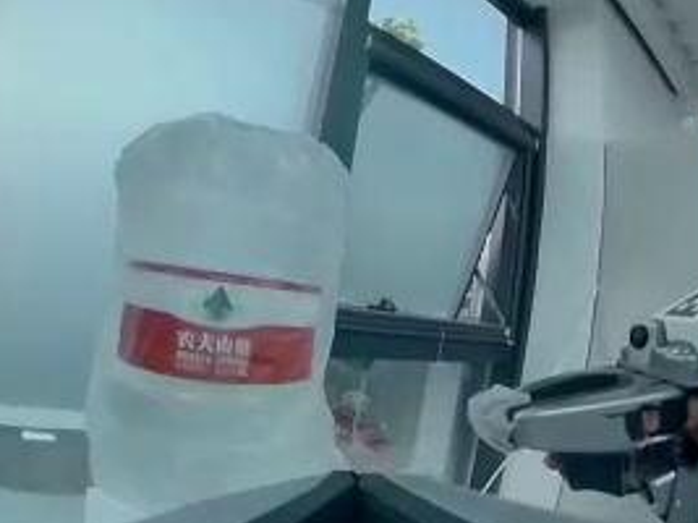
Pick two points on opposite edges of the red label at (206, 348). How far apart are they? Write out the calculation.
Real size ≈ 18.6 cm
Edge pixels: (122, 338), (311, 361)
Apparent size = √((311 - 122)² + (361 - 338)²) = 190 px
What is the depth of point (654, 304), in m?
1.063
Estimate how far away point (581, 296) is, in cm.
126.0
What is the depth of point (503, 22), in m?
1.530
